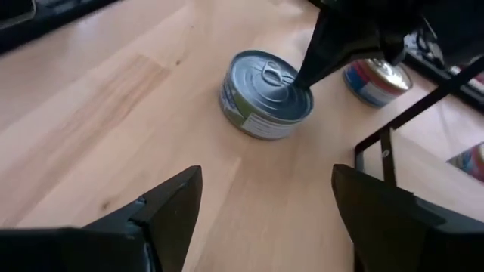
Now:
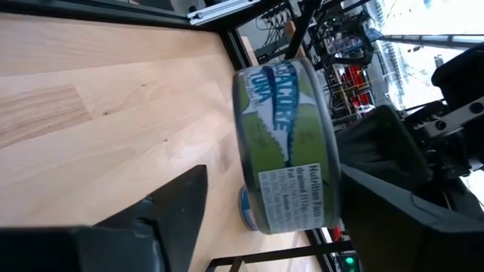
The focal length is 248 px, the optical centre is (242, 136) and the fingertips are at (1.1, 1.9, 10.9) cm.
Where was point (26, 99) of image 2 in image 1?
[115, 78]
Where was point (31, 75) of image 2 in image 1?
[106, 60]
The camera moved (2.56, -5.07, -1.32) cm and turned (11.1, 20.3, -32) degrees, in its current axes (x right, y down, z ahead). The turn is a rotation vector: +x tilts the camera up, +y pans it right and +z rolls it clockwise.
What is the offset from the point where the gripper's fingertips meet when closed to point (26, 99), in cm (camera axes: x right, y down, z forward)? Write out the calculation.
Match in image 1: (115, 78)
Lens distortion: small
With the camera's turn undone = (115, 78) rotated by (-11.1, -20.3, 32) degrees = (45, 21)
Parallax in y = 21 - 99 = -78 px
Pixels from centre = 21 - 136 = -115 px
Depth = (focal length * move down - pixels from centre * move ahead) / parallax = (248 * (-5.07) - (-115) * (-1.32)) / (-78) = (-1257.36 - 151.8) / (-78) = -1409.16 / (-78) = 18.1 cm
Right of the camera: about -16.0 cm
Down from the camera: about -2.8 cm
Offset = (right, down, depth) - fingertips = (-16.0, -2.8, 18.1) - (1.1, 1.9, 10.9) = (-17.1, -4.7, 7.2) cm
If I closed now, would that point be between the fingertips? no
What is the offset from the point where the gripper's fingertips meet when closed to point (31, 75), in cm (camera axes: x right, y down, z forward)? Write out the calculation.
Match in image 1: (106, 60)
Lens distortion: small
With the camera's turn undone = (106, 60) rotated by (-11.1, -20.3, 32) degrees = (49, -1)
Parallax in y = -1 - 75 = -76 px
Pixels from centre = -1 - 136 = -137 px
Depth = (focal length * move down - pixels from centre * move ahead) / parallax = (248 * (-5.07) - (-137) * (-1.32)) / (-76) = (-1257.36 - 180.84) / (-76) = -1438.2 / (-76) = 18.9 cm
Right of the camera: about -16.3 cm
Down from the camera: about -4.8 cm
Offset = (right, down, depth) - fingertips = (-16.3, -4.8, 18.9) - (1.1, 1.9, 10.9) = (-17.4, -6.7, 8.0) cm
If I closed now, would that point be between the fingertips? no
